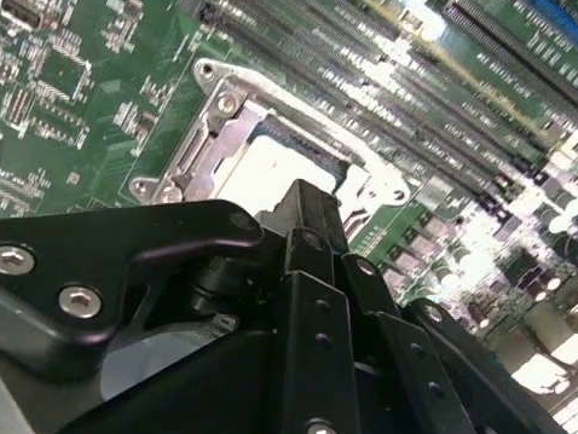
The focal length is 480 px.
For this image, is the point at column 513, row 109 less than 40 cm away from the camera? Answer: Yes
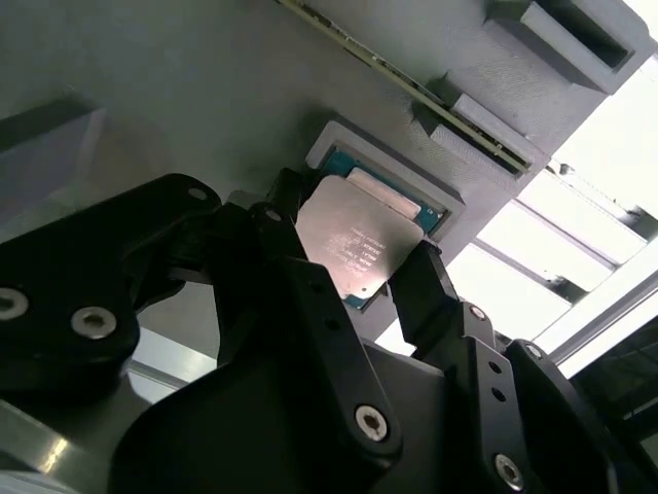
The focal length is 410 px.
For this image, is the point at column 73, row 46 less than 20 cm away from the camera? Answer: Yes
